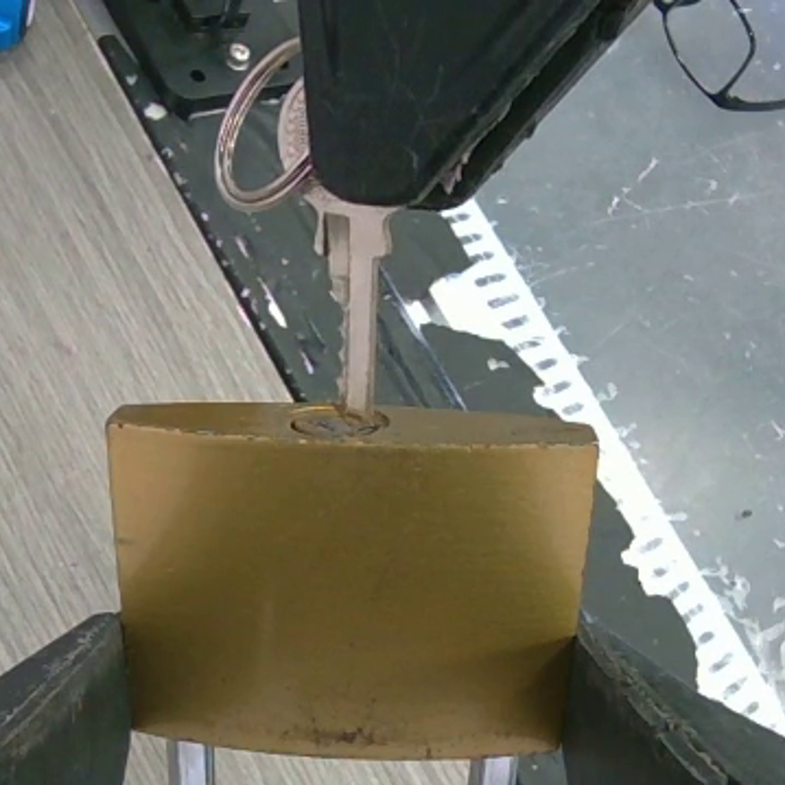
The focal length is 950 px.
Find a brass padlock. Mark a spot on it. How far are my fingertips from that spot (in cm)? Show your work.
Where the fingertips would meet: pixel (338, 644), depth ≈ 14.9 cm
Brass padlock: pixel (348, 552), depth ≈ 12.7 cm
Forward = object depth - fingertip depth = 12.7 - 14.9 = -2.2 cm
Right of the fingertips ≈ 0.2 cm
Down from the fingertips ≈ -1.5 cm
Straight-line distance = √(forward² + right² + down²) = √((-2.2)² + 0.2² + (-1.5)²) = 2.7 cm
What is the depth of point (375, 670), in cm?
13.3
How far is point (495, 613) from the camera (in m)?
0.131
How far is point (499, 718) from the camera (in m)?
0.137
